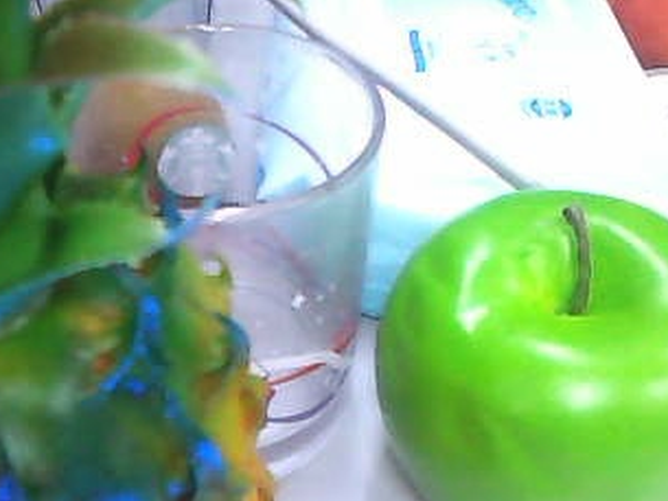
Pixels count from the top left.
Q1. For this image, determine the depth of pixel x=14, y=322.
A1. 12 centimetres

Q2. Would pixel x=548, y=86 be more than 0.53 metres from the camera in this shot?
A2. no

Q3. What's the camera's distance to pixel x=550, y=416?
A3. 20 centimetres

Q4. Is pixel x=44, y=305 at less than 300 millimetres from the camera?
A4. yes

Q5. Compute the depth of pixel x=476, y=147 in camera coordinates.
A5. 28 centimetres

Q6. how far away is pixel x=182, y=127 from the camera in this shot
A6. 26 centimetres

